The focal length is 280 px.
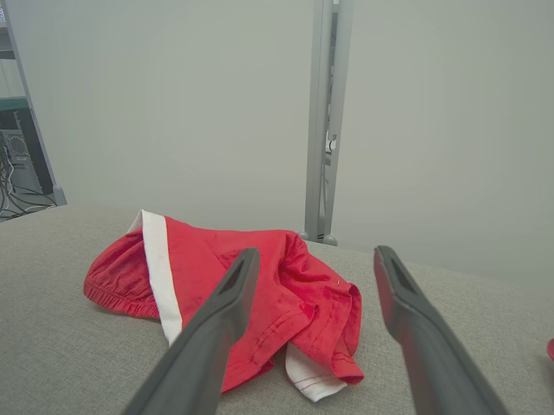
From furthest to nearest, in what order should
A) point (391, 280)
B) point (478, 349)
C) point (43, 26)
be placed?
1. point (43, 26)
2. point (478, 349)
3. point (391, 280)

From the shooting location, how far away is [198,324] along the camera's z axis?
7.3 centimetres

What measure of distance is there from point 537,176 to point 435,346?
2.098 ft

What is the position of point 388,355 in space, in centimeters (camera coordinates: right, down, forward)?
(9.6, 12.9, 22.8)

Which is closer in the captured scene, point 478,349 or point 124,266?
point 478,349

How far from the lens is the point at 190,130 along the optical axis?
80.3cm

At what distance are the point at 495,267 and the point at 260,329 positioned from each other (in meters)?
0.621

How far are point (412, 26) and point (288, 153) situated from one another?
0.352 meters

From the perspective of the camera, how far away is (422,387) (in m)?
0.059

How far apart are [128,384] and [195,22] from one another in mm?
737

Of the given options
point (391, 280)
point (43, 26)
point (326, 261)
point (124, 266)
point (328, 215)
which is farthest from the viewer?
point (43, 26)

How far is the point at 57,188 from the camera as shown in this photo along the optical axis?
1.118 m

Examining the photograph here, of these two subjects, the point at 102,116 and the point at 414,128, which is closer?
the point at 414,128

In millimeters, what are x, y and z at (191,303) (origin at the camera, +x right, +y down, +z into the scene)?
(-71, 82, 245)

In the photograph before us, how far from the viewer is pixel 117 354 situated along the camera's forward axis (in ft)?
0.796

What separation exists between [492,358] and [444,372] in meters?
0.253

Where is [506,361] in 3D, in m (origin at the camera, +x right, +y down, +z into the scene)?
(0.206, 0.139, 0.219)

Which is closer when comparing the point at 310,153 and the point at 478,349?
the point at 478,349

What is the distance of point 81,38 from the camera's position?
854 mm

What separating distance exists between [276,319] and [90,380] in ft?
0.495

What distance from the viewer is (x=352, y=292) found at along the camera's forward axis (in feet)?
0.753

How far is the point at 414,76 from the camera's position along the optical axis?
0.542 metres

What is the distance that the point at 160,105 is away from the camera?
0.815 meters
